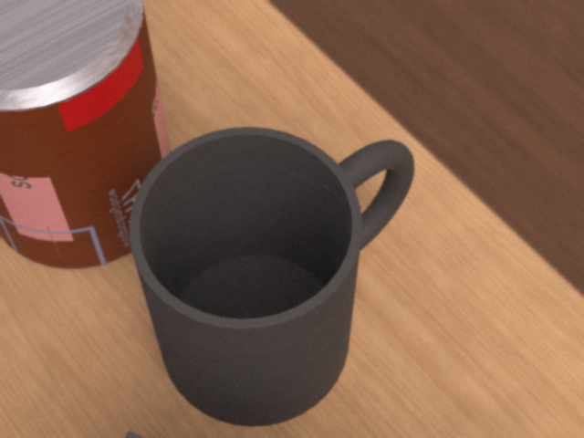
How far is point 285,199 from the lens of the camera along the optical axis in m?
0.35

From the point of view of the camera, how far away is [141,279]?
0.30 m

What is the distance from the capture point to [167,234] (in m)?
0.34

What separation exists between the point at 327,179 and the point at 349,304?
0.04 metres

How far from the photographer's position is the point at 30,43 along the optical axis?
308 mm

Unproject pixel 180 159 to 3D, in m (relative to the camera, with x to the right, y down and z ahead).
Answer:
(-0.035, -0.019, 0.320)

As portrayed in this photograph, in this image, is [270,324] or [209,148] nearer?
[270,324]

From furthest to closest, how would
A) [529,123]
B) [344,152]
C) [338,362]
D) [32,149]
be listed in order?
[529,123] > [344,152] > [338,362] > [32,149]

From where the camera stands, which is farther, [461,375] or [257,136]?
[461,375]

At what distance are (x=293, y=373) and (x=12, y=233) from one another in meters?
0.12

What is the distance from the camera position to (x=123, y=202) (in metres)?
0.36

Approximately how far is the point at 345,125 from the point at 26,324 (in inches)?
5.96

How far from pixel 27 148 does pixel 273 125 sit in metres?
0.13

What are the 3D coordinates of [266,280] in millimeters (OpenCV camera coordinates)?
(-9, 23, 387)

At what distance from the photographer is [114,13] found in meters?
0.31

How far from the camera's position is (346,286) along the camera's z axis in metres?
0.30

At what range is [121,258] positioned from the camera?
1.299ft
